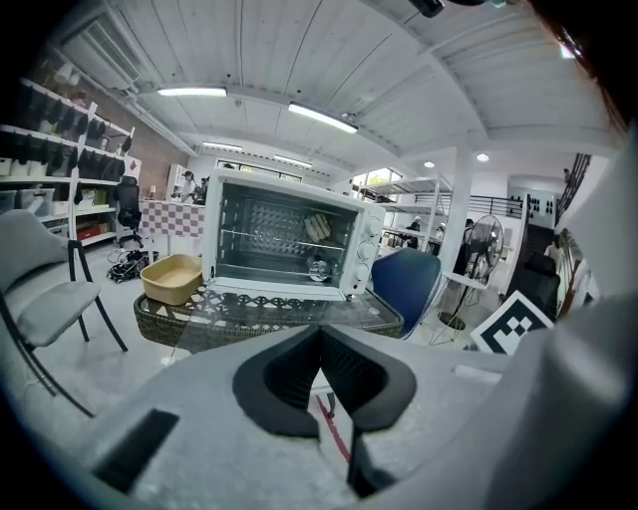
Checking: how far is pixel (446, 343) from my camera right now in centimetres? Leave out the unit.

113.5

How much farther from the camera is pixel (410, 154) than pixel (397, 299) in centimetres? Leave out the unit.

193.5

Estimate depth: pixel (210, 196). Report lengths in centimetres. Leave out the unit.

25.4

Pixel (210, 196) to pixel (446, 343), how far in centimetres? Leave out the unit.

205.5

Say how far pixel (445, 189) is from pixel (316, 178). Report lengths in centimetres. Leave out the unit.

429.3

